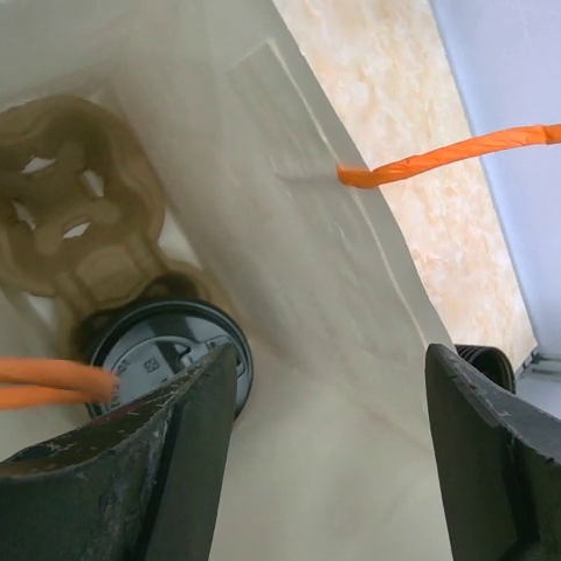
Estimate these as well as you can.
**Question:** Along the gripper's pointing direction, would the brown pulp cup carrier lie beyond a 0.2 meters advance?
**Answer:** no

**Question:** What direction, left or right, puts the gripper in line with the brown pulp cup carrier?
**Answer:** left

